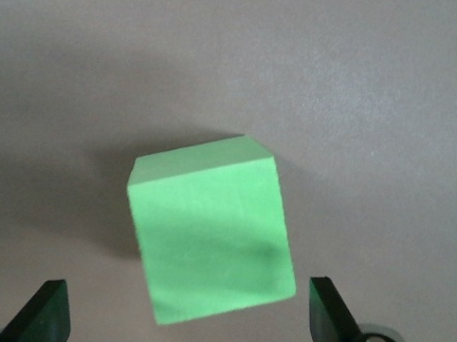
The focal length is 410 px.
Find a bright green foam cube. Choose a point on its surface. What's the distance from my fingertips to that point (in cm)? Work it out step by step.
Where the fingertips would meet: pixel (190, 284), depth ≈ 16.4 cm
Bright green foam cube: pixel (206, 202), depth ≈ 15.7 cm
Forward = object depth − fingertip depth = 15.7 − 16.4 = -0.7 cm
Right of the fingertips ≈ 0.7 cm
Down from the fingertips ≈ -3.4 cm
Distance = √(forward² + right² + down²) = √((-0.7)² + 0.7² + (-3.4)²) = 3.5 cm
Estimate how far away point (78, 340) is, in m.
0.223
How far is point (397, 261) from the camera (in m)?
0.233
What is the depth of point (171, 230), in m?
0.157
